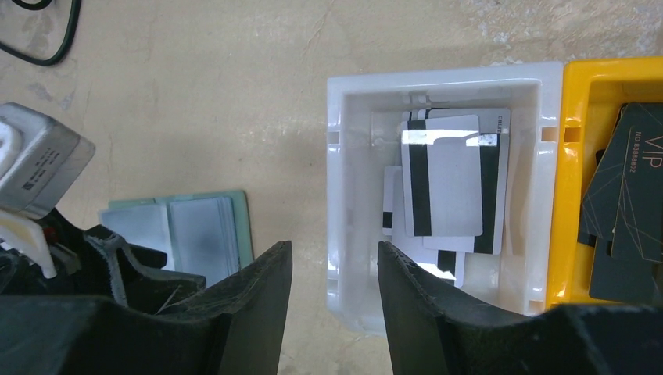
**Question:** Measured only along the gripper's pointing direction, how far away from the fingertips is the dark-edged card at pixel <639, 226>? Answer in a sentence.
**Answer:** Only counting the approach direction, the dark-edged card at pixel <639, 226> is forward of the fingertip plane by 4.5 centimetres.

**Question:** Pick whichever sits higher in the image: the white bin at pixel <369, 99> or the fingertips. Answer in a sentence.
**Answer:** The white bin at pixel <369, 99> is higher in the image.

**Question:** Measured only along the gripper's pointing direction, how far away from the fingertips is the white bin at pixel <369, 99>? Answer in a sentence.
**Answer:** Only counting the approach direction, the white bin at pixel <369, 99> is forward of the fingertip plane by 9.9 centimetres.

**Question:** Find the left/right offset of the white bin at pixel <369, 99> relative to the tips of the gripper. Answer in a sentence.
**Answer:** The left/right displacement of the white bin at pixel <369, 99> relative to the tool tip is 2.1 centimetres right.

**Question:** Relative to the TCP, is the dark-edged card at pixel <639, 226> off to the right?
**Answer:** Yep

